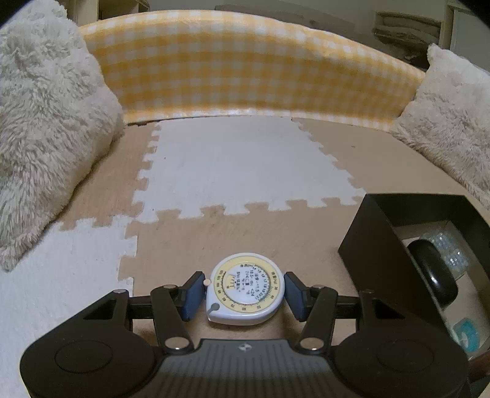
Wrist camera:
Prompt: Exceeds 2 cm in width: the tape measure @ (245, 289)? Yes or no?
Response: yes

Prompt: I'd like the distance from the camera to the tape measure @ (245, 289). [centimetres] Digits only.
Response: 14.3

